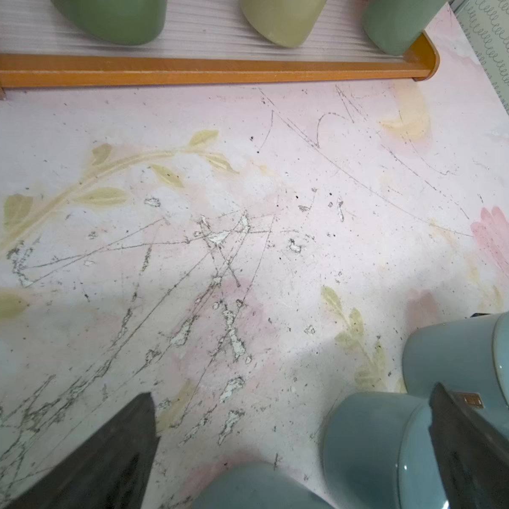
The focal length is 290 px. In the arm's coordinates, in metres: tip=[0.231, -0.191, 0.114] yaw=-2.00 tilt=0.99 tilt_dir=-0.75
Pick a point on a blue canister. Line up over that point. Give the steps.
Blue canister: at (497, 359)
Where the gripper would land: (223, 401)
Error right in the picture ≈ 0.155 m
Error up in the picture ≈ 0.022 m
Picture right, in the arm's axes = (cos(yaw), sin(yaw)) = (cos(-2.00), sin(-2.00)) = (-0.416, -0.909)
Picture up, in the arm's axes = (-sin(yaw), cos(yaw)) = (0.909, -0.416)
Move = error right · picture right + error up · picture up = 0.155 · (-0.416, -0.909) + 0.022 · (0.909, -0.416) = (-0.044, -0.150) m
Goal = tip + move = (0.231, -0.191) + (-0.044, -0.150) = (0.187, -0.341) m
Length of the move = √((-0.044)² + (-0.150)²) = 0.156 m
Lined up before moving (within 0.02 m)? 0.156 ≥ 0.02, so no
